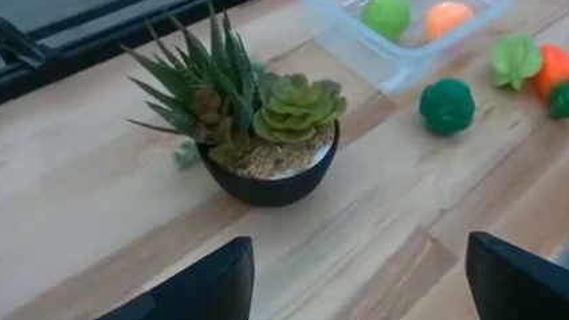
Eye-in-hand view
To point directly at the peach-coloured ball at 450,14, which way does the arm need to shift in the wrist camera view, upward or downward? up
How much should the claw move across and up or down to aim at the green ball at 387,18? 0.057 m right; 0.057 m up
The peach-coloured ball at 450,14 is to the right of the end effector, true? yes
Tell me how far the end effector's fingertips are from the round green toy fruit at 446,106. 0.286 m
Quick check: fingertips to the green ball at 387,18, along the approach axis, how far? 0.365 m
